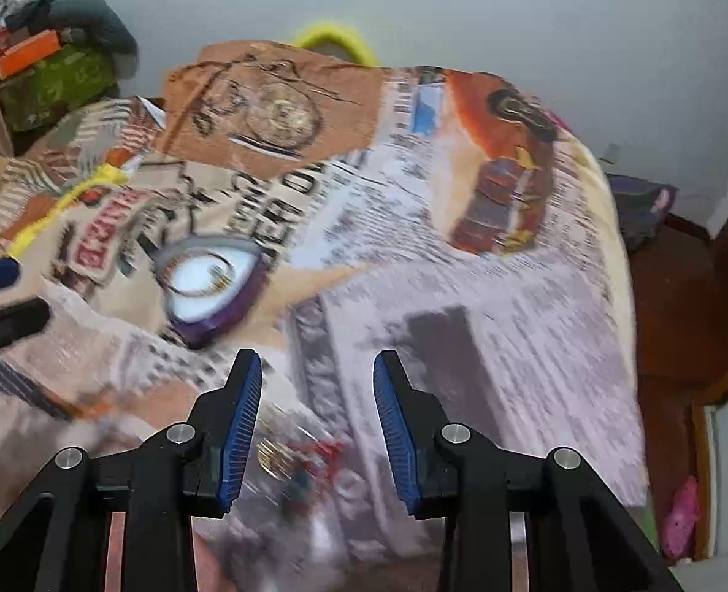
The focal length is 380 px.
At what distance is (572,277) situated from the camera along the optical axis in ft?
1.135

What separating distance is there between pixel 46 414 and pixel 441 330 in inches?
12.82

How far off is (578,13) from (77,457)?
156.4cm

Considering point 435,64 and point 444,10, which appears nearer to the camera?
point 444,10

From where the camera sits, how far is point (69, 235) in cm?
32.5

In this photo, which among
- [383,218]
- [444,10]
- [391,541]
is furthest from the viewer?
[444,10]

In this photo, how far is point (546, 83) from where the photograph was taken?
1.151m

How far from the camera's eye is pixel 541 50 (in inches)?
41.46

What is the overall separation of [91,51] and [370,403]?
1782 mm

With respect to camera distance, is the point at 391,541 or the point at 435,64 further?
the point at 435,64

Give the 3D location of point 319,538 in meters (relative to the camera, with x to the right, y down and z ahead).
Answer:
(-0.019, 0.127, 0.168)

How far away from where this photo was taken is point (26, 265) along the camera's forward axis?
0.327 meters

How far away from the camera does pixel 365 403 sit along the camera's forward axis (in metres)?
0.237

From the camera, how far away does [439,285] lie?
31.4cm

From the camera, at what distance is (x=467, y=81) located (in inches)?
25.45

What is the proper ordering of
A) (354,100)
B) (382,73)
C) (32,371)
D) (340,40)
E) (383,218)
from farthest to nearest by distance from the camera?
(340,40) → (382,73) → (354,100) → (383,218) → (32,371)

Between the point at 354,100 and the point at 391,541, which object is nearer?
the point at 391,541

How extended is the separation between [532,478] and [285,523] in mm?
151

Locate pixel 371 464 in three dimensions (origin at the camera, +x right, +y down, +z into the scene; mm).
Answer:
(7, 98, 206)

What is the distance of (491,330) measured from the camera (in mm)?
294

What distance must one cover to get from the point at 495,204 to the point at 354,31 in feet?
3.551

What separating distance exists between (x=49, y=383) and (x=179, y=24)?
5.096ft

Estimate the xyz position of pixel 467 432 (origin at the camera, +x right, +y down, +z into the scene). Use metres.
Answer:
(0.024, 0.031, 0.081)
